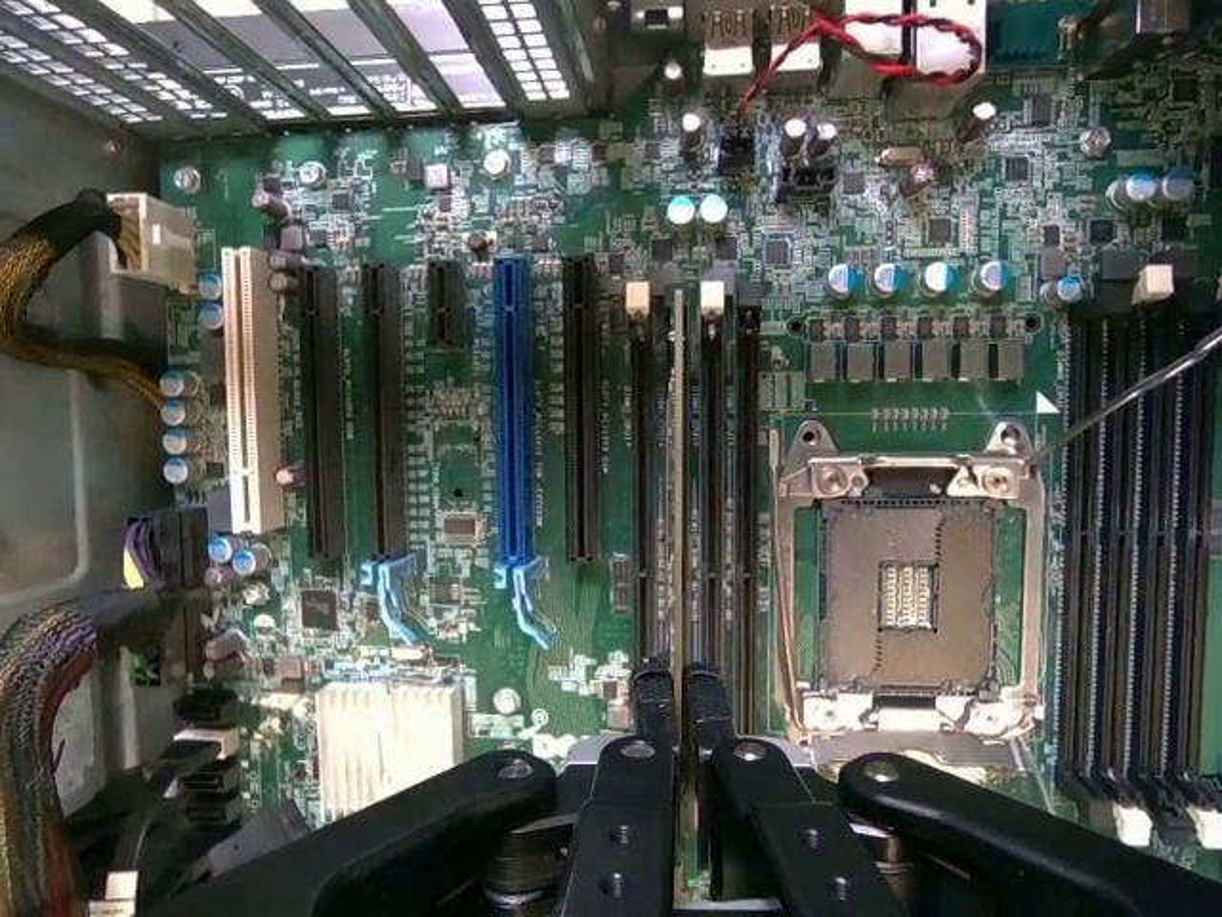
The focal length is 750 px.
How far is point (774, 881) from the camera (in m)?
0.078
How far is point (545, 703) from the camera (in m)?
0.236
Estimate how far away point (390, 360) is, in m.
0.231
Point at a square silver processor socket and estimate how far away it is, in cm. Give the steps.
Location: (915, 575)
Opposite edges: (907, 729), (910, 452)
Apparent size = √((910 − 907)² + (729 − 452)²) = 277 px
True size ≈ 8.2 cm
Distance = focal length × true size / apparent size = 750 × 8.2 / 277 = 22.2 cm
